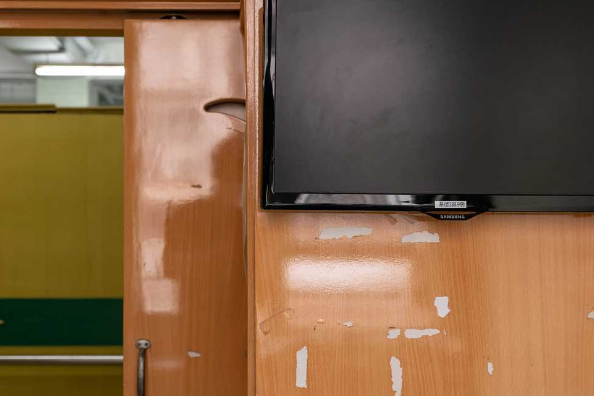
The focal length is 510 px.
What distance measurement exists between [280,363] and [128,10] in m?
1.12

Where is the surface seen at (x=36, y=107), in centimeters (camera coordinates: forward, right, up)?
(251, -130, 45)

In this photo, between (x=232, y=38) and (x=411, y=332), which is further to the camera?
(x=232, y=38)

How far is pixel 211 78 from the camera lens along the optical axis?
1503mm

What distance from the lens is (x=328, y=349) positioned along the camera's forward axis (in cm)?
104

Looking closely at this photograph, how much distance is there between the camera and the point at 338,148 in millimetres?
983

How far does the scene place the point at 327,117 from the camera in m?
0.98

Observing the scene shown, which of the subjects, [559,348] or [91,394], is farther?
[91,394]

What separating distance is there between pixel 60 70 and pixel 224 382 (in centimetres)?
364

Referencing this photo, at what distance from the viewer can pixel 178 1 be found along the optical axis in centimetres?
150

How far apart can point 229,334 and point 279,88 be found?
0.82m

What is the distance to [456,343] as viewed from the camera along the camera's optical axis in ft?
3.44

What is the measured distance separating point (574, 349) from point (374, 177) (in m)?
0.54

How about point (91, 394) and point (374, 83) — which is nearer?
point (374, 83)

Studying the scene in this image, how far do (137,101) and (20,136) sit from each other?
4.52ft

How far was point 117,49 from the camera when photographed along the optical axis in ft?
14.4

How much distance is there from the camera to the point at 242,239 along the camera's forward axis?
1479 millimetres

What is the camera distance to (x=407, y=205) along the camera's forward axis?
38.9 inches

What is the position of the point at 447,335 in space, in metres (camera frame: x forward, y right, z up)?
(1.05, 0.31, -0.28)

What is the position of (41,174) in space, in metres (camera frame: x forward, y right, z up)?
(2.51, -1.28, 0.12)

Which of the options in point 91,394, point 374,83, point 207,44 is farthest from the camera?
point 91,394

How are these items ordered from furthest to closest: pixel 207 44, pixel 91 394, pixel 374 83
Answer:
pixel 91 394
pixel 207 44
pixel 374 83

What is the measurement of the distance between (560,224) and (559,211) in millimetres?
74
